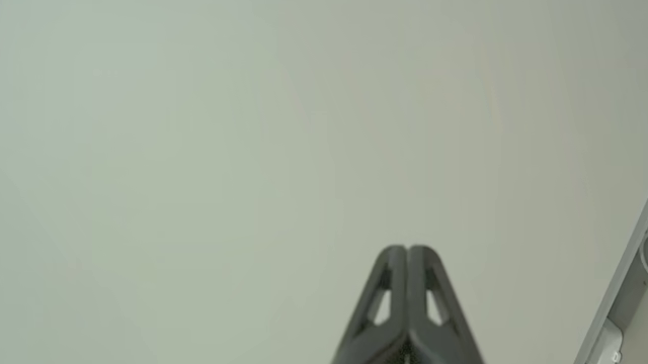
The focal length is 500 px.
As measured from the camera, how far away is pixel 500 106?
2.202 ft

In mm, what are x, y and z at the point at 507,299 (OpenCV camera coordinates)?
(308, 199, 790)

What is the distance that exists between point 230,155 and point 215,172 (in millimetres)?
37

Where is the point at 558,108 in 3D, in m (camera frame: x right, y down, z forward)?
(0.324, -0.105, 0.661)

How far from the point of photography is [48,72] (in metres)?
0.74

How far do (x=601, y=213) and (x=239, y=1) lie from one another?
596 millimetres

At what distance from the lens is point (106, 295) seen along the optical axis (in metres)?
0.88

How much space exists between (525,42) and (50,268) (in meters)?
0.81

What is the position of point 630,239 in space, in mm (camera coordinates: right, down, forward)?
(486, 88, 718)

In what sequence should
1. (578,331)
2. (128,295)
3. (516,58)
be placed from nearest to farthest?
(516,58) → (578,331) → (128,295)

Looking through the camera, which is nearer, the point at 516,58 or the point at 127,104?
the point at 516,58

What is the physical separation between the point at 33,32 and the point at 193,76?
0.673 feet

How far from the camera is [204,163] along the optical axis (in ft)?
2.50

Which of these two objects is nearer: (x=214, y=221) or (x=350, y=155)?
(x=350, y=155)

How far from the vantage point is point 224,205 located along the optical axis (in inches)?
30.94

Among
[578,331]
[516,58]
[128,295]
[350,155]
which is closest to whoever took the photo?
[516,58]

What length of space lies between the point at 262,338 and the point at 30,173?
43.3 centimetres

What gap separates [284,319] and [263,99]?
376 millimetres

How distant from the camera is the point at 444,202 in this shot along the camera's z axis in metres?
0.74

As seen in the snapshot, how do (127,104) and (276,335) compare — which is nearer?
(127,104)

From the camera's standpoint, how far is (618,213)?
70.5 centimetres

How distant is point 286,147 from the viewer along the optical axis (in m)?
0.74

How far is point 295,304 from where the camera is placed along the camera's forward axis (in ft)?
2.77
